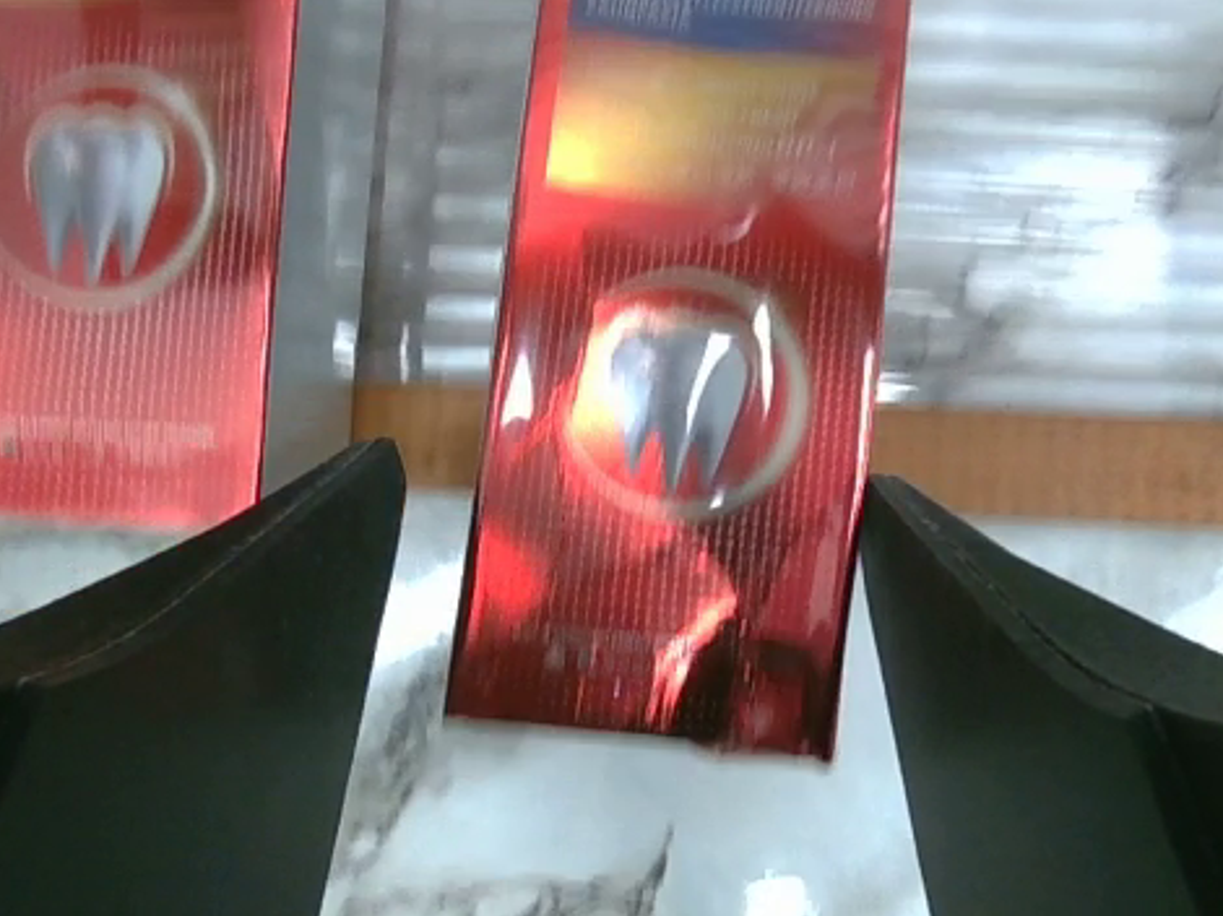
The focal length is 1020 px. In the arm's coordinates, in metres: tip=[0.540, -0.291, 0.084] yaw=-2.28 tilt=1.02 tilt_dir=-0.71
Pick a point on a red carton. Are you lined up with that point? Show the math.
Red carton: at (675, 451)
Where the gripper would land, going straight down: (619, 499)
Error right in the picture ≈ 0.008 m
Error up in the picture ≈ 0.007 m
Picture right, in the arm's axes = (cos(yaw), sin(yaw)) = (cos(-2.28), sin(-2.28)) = (-0.651, -0.759)
Picture up, in the arm's axes = (-sin(yaw), cos(yaw)) = (0.759, -0.651)
Move = error right × picture right + error up × picture up = 0.008 × (-0.651, -0.759) + 0.007 × (0.759, -0.651) = (0.000, -0.011) m
Target = tip + move = (0.540, -0.291) + (0.000, -0.011) = (0.540, -0.302) m
Distance to move = √(0.000² + (-0.011)²) = 0.011 m
Lined up (within 0.02 m)? 0.011 < 0.02, so yes
